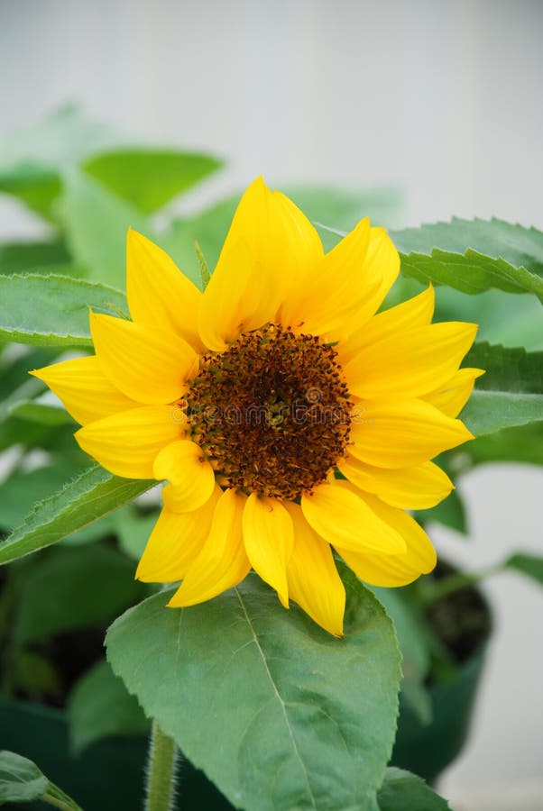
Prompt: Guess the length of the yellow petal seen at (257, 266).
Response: roughly 4.3 centimetres

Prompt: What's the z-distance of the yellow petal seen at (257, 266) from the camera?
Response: roughly 37.6 centimetres

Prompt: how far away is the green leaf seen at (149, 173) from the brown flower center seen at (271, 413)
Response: roughly 30.9 centimetres

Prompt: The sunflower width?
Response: roughly 11.4 centimetres

